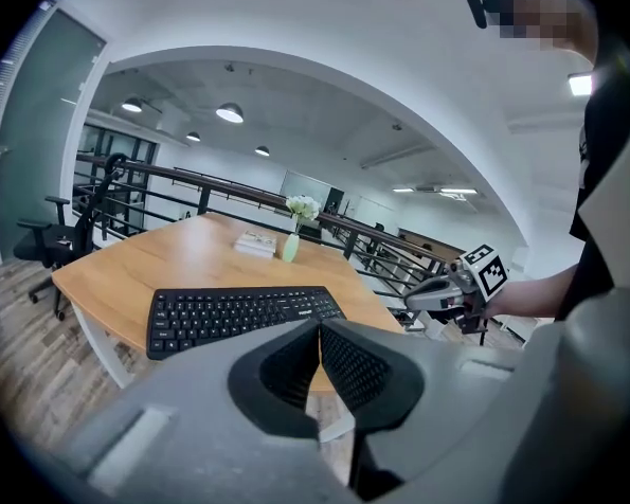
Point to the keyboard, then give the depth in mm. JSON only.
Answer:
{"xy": [241, 316], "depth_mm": 306}

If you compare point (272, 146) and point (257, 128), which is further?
point (272, 146)

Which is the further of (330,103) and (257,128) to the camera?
(257,128)

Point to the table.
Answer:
(108,274)

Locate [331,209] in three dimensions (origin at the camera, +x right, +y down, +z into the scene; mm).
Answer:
(701, -1786, 6465)

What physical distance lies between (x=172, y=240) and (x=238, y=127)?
20.137 ft

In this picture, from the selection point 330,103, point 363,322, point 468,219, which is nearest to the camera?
point 363,322

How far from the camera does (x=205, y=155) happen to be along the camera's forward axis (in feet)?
15.83

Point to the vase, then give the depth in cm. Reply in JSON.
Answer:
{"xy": [291, 248], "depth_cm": 69.5}

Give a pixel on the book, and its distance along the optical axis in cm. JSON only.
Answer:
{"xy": [257, 243], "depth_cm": 70.5}

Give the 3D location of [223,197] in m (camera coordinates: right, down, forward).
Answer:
(-3.716, -2.179, 5.806)

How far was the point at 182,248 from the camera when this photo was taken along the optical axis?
0.49 meters

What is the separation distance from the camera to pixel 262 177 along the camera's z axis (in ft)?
18.55

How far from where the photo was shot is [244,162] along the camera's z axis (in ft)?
17.06

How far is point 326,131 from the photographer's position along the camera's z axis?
4.02 m

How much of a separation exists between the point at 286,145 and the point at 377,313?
20.246 ft

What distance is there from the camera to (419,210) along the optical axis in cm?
598.1

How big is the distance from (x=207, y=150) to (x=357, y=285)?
7.09 meters

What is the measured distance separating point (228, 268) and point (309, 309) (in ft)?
1.00

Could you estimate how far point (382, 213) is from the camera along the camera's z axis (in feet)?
21.71

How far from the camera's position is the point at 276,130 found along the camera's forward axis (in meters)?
4.59
